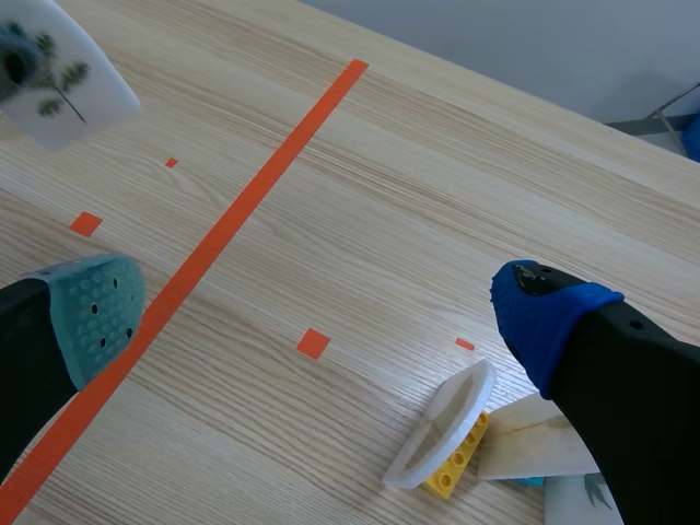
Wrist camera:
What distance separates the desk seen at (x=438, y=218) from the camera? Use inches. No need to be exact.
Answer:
About 16 inches.
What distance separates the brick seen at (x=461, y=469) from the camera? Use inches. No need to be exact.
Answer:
About 11 inches.
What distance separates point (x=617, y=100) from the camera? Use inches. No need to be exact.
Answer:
About 54 inches.
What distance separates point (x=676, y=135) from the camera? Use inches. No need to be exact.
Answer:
About 63 inches.
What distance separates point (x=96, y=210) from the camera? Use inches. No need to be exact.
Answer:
About 14 inches.
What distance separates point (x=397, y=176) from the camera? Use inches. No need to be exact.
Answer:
About 17 inches.
